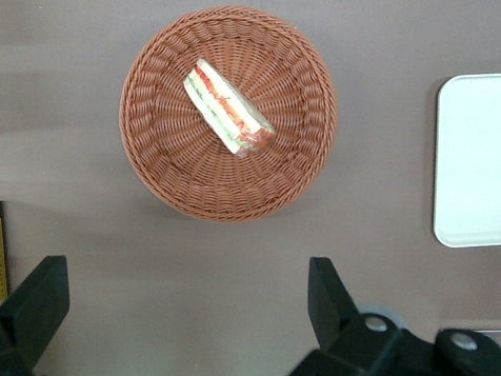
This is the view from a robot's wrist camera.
Scanning sideways across the image, starting from which edge, left or right, would the tray located at (498, 159) turn up sooner?
(A) right
(B) left
(A) right
Relative to the tray located at (498, 159), is the camera's pointing error a rightward one?
(A) yes
(B) no
(B) no
